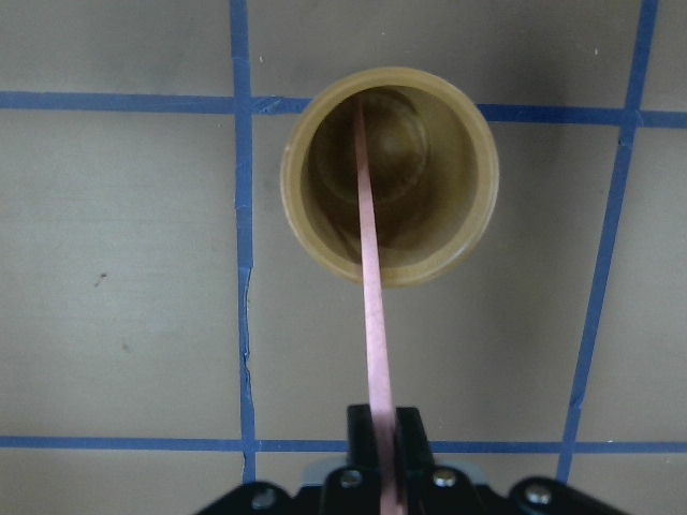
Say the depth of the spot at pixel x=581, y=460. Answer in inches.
About 14.9 in.
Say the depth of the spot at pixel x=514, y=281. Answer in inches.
About 13.2 in.
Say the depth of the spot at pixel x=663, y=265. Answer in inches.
About 13.2 in.
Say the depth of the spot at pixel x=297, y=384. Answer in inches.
About 13.9 in.
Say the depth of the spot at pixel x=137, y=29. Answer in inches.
About 11.3 in.
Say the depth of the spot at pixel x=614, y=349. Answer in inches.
About 13.9 in.
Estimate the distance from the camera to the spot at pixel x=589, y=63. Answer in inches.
About 11.7 in.
